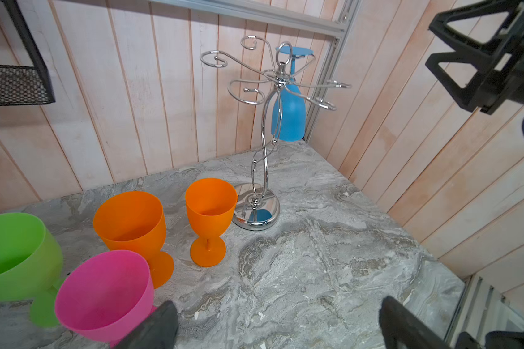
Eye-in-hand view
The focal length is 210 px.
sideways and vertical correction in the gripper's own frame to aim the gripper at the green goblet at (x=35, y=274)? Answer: 0.284 meters to the left, 0.104 meters down
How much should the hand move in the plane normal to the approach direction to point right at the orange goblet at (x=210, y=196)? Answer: 0.122 meters to the left, 0.095 meters down
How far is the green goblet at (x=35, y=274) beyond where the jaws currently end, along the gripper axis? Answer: About 0.119 meters
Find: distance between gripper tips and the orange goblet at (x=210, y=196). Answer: About 0.324 meters
